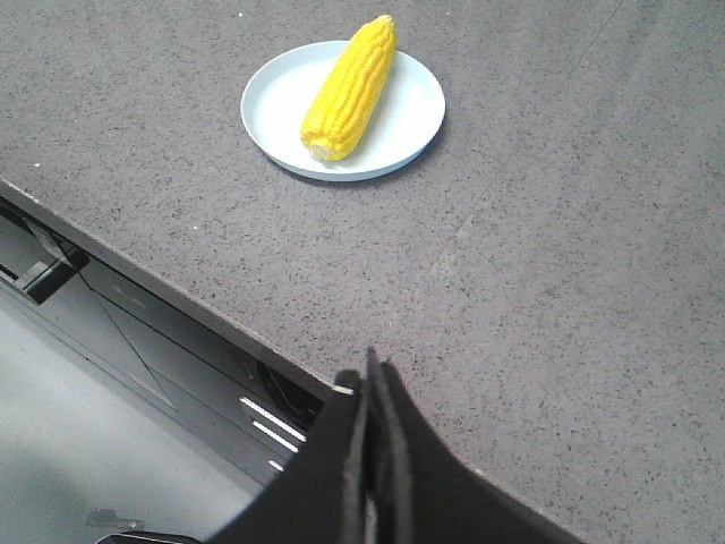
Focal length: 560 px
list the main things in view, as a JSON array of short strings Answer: ["ear of corn", "plate", "speckled countertop", "dark gripper", "grey floor"]
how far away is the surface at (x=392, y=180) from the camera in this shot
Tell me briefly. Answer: Close to 18.7 in.
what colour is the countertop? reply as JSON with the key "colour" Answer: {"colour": "grey"}
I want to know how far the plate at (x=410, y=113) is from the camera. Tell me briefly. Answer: It's about 20.4 in away.
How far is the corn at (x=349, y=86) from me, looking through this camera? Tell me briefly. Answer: That's 18.6 in.
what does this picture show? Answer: A wrist camera view of a speckled countertop with a yellow ear of corn on a pale plate, and a blurry dark gripper in the foreground.
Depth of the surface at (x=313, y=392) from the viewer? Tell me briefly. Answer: Estimated at 15.5 in.
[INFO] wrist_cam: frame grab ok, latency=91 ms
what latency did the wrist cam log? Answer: 91 ms
